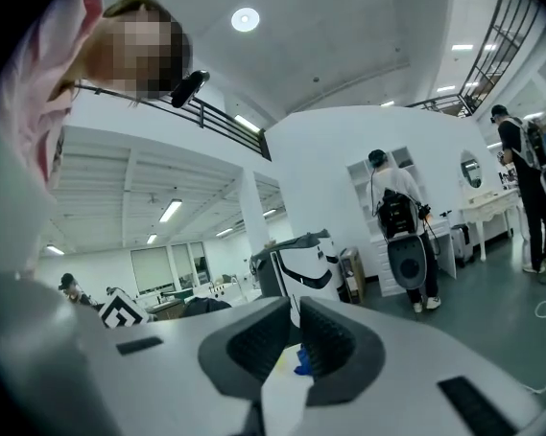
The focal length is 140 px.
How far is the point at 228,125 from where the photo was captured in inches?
94.72

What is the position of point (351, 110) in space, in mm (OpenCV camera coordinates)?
(1330, -1933, 2012)

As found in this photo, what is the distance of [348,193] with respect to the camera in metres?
2.086

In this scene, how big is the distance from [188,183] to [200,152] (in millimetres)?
1118

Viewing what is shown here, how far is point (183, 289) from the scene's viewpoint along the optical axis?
4764 mm

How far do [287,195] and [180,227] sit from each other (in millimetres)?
3539

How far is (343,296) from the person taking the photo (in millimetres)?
1569

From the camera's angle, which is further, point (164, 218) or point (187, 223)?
point (187, 223)

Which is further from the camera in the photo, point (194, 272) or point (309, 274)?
point (194, 272)

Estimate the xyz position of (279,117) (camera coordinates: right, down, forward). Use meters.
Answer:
(0.161, -3.470, 4.455)

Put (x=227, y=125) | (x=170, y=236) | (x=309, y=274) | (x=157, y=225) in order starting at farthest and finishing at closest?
(x=170, y=236) → (x=157, y=225) → (x=227, y=125) → (x=309, y=274)

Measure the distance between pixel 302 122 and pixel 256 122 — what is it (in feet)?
10.872

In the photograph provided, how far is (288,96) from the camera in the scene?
13.813 feet

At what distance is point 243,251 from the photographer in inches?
253.46

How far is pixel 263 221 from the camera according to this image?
6.775 ft

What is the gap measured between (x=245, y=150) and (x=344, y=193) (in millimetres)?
1796

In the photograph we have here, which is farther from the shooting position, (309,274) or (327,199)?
(327,199)

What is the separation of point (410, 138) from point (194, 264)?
7.078 metres

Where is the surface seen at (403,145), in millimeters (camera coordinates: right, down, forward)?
(1911, -1138, 1543)

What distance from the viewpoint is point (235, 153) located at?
2.133m

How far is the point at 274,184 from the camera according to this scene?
2964 millimetres

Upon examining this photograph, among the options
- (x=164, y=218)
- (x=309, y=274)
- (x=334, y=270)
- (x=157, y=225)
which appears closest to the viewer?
(x=309, y=274)

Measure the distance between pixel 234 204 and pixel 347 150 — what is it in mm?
3113
